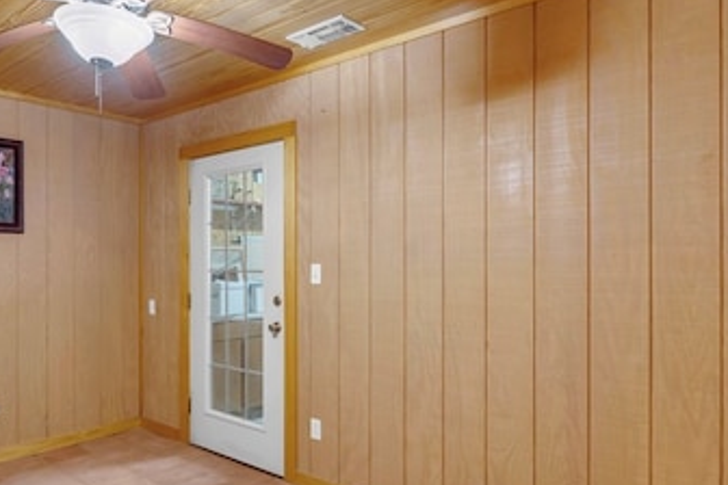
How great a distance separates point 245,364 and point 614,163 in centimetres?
239

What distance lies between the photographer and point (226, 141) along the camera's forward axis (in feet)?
12.3

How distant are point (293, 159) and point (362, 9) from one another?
1.02 meters

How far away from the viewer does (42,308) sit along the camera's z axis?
3.68 metres

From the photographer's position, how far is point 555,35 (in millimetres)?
2626

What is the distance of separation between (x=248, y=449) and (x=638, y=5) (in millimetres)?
3080

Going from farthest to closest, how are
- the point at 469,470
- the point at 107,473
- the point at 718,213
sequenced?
the point at 107,473
the point at 469,470
the point at 718,213

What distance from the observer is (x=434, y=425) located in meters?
2.89

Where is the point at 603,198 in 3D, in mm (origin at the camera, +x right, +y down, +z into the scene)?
(926, -171, 2522)

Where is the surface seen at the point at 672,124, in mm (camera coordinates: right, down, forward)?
(1112, -432, 2393)

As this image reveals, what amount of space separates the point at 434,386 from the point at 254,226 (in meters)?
1.52

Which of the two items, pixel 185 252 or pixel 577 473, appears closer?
pixel 577 473

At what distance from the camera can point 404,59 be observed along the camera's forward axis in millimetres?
3028

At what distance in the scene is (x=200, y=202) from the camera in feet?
12.9

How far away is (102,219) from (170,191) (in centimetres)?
56

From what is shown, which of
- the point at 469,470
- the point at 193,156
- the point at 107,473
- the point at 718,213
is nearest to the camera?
the point at 718,213

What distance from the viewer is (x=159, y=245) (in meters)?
4.19

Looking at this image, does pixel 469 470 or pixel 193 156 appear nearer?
pixel 469 470

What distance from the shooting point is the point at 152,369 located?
13.8 ft

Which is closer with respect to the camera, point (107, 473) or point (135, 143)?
point (107, 473)

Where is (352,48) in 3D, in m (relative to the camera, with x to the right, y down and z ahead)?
(-0.09, -1.03, 3.14)

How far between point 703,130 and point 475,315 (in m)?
1.11

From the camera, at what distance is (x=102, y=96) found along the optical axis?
3.70 m
